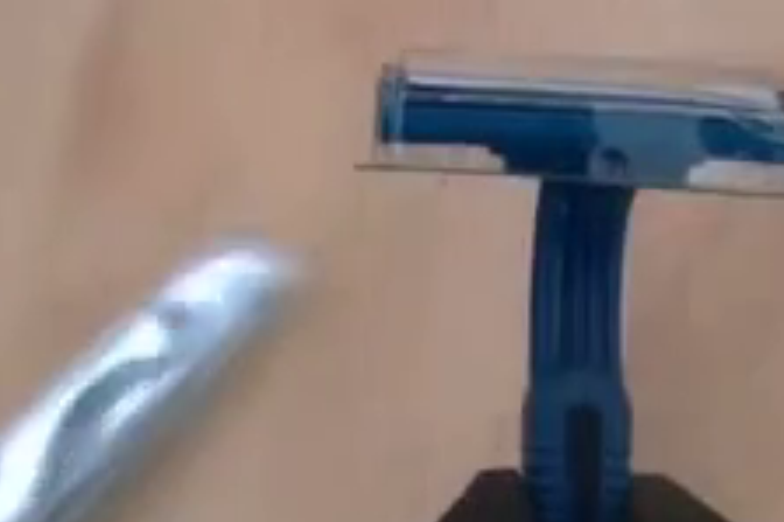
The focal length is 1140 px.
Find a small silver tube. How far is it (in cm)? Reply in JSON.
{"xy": [75, 457], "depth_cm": 16.3}
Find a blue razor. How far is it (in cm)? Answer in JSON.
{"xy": [579, 264], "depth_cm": 10.1}
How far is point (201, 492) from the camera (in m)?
0.168
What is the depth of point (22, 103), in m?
0.198
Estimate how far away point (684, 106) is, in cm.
9.9
